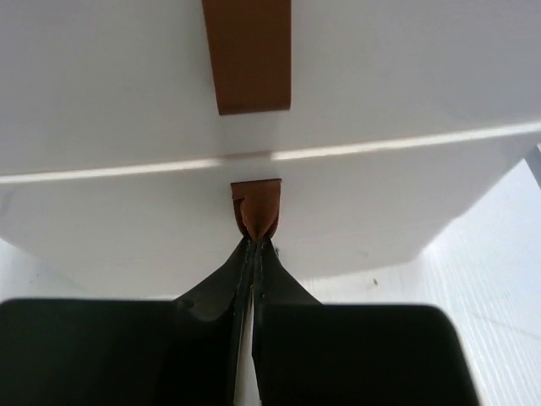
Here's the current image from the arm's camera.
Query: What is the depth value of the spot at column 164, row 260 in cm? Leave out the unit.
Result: 19.5
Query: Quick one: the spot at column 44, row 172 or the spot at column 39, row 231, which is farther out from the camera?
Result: spot at column 39, row 231
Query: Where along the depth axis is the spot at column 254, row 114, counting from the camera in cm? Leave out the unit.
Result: 10.9
